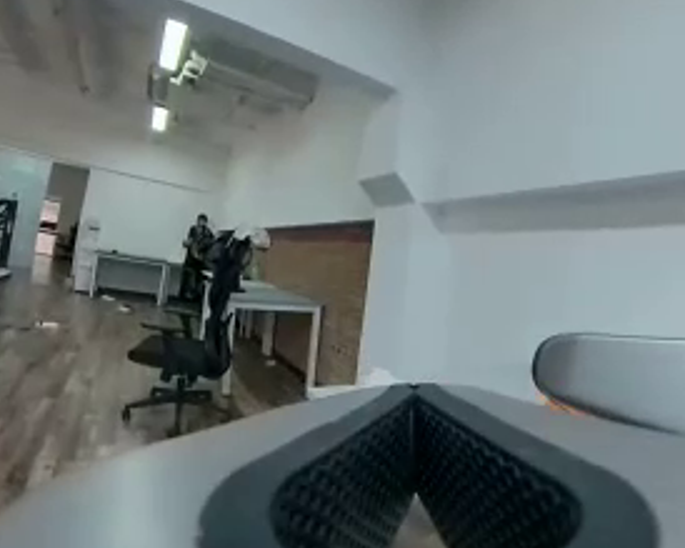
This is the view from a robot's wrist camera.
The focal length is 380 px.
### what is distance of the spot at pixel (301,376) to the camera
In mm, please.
3439

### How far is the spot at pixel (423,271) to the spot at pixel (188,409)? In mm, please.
1794

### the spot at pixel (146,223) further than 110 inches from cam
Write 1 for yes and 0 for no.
1

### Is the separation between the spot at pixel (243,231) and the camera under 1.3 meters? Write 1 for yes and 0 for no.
0

